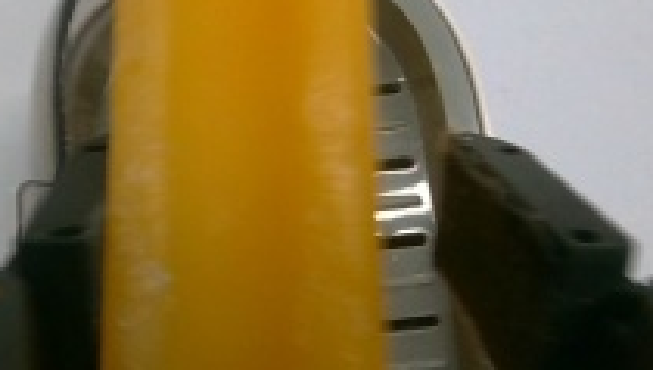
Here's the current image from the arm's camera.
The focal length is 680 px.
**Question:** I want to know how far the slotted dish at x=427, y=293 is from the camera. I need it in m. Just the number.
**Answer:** 0.123

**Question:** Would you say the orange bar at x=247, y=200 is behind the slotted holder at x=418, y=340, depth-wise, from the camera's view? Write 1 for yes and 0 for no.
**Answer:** 0

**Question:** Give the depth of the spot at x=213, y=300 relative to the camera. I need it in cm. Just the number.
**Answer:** 7.5

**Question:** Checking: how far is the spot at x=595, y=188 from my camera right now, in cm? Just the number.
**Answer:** 19.6

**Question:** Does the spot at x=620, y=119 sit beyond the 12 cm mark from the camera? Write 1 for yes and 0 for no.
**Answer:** 1

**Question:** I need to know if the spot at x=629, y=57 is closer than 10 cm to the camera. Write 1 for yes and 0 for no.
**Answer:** 0

